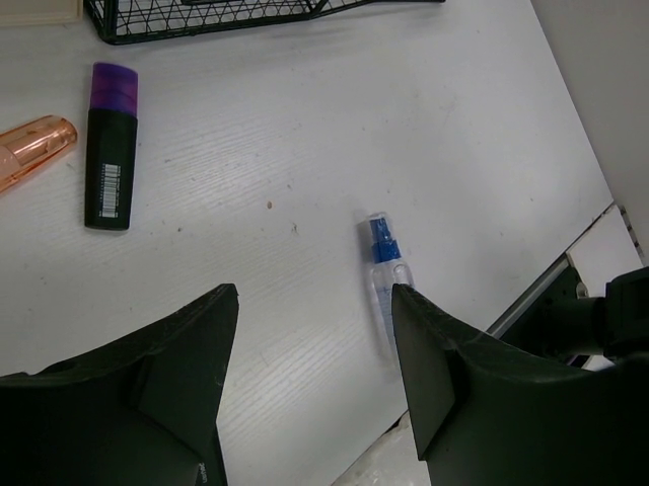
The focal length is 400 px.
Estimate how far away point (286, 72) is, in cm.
33.7
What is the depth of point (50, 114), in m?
0.235
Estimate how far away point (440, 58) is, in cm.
45.5
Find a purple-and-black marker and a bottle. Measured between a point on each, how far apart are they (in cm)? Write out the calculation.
Purple-and-black marker: at (114, 98), depth: about 24.5 cm
Bottle: at (37, 142), depth: about 22.3 cm
Gap across the image: about 4.6 cm
Depth gap = 24.5 - 22.3 = 2.2 cm
Distance = sqrt(gap across the image^2 + depth gap^2) = sqrt(4.6^2 + 2.2^2) = 5.1 cm
